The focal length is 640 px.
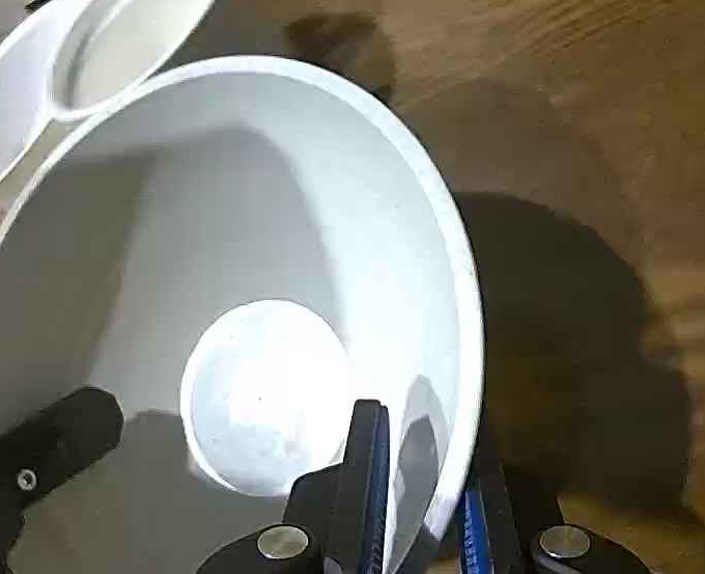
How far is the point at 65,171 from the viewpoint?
0.162 m

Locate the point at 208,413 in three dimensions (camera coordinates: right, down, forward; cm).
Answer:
(-4.1, 3.6, 17.6)

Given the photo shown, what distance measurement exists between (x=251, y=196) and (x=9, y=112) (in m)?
0.214

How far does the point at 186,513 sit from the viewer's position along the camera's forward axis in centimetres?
16.2

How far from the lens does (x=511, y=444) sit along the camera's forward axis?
15.1 centimetres

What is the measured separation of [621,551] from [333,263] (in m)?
0.104

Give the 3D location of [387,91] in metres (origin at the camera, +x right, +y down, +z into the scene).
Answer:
(0.011, -0.067, 0.212)

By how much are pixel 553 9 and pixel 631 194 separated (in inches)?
3.07

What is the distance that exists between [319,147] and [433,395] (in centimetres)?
6.2

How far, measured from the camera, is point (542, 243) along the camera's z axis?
6.55 inches

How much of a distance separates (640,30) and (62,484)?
217mm

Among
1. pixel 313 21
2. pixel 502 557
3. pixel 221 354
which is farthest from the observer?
pixel 313 21

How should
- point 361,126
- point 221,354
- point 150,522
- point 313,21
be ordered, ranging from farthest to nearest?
point 313,21, point 221,354, point 150,522, point 361,126

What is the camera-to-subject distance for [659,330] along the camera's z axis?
0.472 feet

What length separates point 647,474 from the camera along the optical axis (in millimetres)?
133

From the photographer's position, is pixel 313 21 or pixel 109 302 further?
pixel 313 21

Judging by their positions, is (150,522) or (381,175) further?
(150,522)

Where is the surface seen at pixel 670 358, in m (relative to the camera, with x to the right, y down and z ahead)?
(0.076, 0.018, 0.140)

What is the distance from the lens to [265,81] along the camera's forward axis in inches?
5.57

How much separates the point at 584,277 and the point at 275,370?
0.086 meters

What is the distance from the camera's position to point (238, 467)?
168 millimetres

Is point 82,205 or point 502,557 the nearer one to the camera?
point 502,557

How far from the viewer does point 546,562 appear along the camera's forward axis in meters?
0.076
